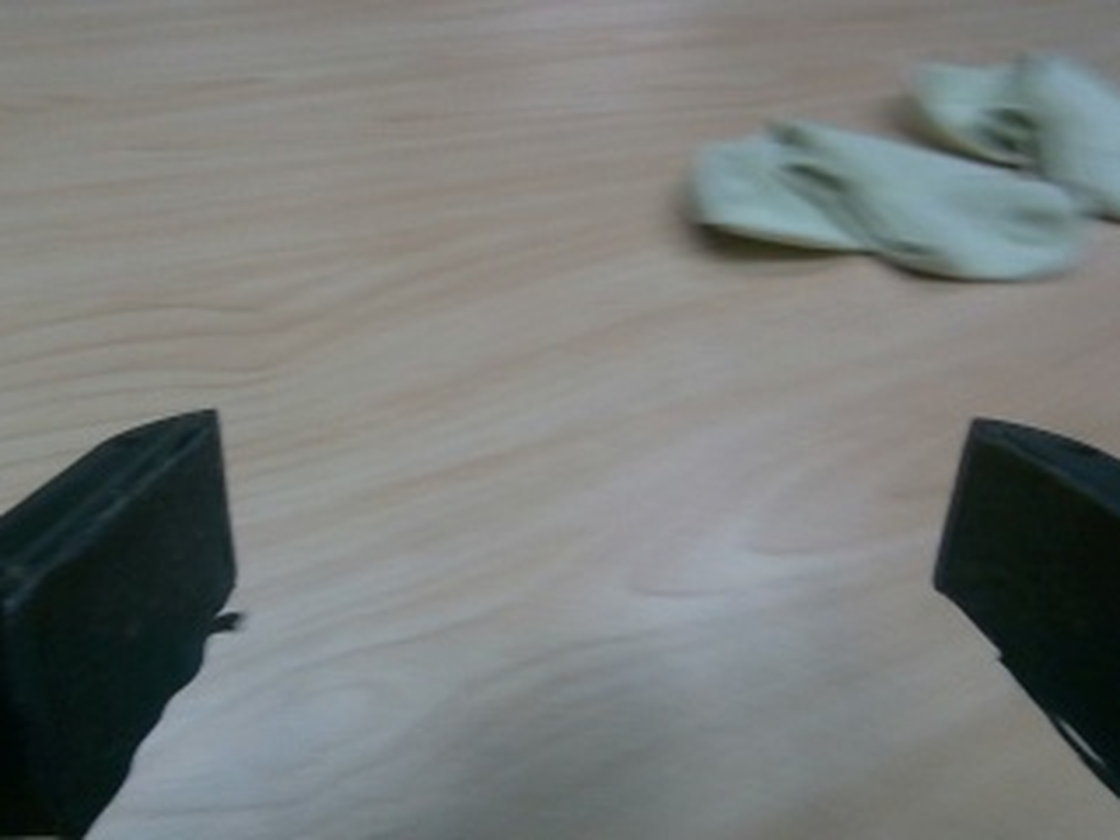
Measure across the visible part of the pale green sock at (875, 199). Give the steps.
Real size: about 12.8 cm
Endpoints: (696, 162), (1077, 242)
Size in the image = sqrt((1077 - 696)^2 + (242 - 162)^2) = 389 px
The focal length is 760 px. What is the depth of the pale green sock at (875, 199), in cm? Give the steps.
Depth = focal length * real size / size in the image = 760 * 12.8 / 389 = 25.0 cm
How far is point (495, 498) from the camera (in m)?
0.167
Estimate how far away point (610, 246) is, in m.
0.244
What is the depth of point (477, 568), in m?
0.154
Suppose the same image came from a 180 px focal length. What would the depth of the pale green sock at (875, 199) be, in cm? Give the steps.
Depth = focal length * real size / size in the image = 180 * 12.8 / 389 = 5.9 cm
